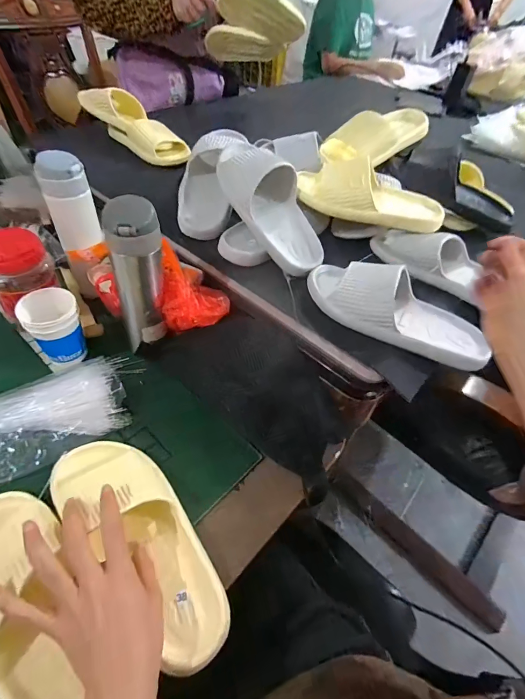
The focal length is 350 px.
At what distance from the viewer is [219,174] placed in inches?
23.19

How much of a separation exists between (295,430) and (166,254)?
0.303 meters

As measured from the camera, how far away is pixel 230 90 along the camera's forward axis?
4.075 feet

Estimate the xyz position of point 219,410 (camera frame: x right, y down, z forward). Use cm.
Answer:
(-6.0, 8.6, 49.6)

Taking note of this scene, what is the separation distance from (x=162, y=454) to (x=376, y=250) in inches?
18.57

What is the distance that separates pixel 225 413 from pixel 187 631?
240 mm

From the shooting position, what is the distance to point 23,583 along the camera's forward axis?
11.71 inches

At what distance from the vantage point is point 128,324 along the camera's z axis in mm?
527

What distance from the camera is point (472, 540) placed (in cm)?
111.0

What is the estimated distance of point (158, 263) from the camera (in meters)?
0.478

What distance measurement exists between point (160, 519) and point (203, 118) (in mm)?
1344

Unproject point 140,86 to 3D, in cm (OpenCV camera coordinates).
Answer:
(-35.9, -77.2, 104.2)

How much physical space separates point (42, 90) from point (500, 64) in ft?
5.908

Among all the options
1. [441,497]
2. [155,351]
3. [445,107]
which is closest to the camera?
[155,351]

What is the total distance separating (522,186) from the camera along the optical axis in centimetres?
98.8

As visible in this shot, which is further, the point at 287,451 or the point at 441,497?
the point at 441,497

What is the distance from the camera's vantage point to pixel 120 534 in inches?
12.76

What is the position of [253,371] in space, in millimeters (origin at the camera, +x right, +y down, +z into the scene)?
(-13, 32, 509)

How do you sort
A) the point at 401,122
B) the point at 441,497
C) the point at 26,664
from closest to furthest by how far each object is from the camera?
the point at 26,664, the point at 401,122, the point at 441,497

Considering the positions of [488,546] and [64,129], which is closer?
[488,546]

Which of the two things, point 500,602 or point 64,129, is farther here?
point 64,129

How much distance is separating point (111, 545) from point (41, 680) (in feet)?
0.373

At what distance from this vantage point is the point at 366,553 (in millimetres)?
1039
